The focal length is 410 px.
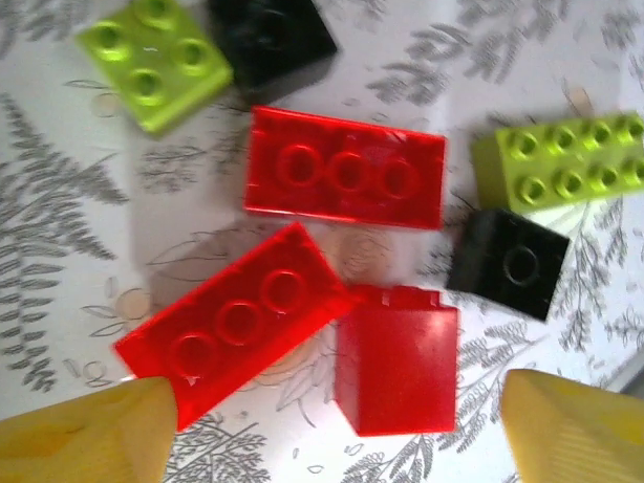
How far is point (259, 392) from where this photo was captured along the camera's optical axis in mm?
143

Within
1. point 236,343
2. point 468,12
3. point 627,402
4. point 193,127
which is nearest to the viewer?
point 627,402

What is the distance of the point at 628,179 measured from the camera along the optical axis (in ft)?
0.49

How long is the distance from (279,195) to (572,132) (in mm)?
108

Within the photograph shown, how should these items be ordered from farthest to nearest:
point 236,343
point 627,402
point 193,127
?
1. point 193,127
2. point 236,343
3. point 627,402

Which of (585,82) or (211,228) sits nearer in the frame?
(211,228)

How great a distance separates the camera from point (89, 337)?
0.13m

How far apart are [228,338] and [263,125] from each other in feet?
0.21

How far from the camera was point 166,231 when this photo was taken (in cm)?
13.8

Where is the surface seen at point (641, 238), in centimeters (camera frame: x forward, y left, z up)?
(17.5, -14.1, 0.1)

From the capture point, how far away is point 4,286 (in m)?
0.13

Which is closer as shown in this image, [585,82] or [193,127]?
[193,127]

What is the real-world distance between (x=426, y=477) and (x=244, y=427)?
0.236 feet

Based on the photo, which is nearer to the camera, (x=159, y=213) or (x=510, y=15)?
(x=159, y=213)

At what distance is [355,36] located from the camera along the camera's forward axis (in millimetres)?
154

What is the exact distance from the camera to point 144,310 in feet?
0.45

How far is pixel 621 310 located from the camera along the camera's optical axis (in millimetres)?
172

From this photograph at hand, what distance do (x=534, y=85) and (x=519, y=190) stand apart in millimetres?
56

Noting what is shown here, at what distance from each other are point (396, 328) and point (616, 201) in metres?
0.13

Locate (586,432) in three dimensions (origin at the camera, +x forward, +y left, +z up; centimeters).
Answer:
(6.3, -4.2, -3.0)

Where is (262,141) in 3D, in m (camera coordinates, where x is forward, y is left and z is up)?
(0.125, 0.018, 0.030)

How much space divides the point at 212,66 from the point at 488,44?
0.368 ft

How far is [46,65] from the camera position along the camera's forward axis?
0.436 ft
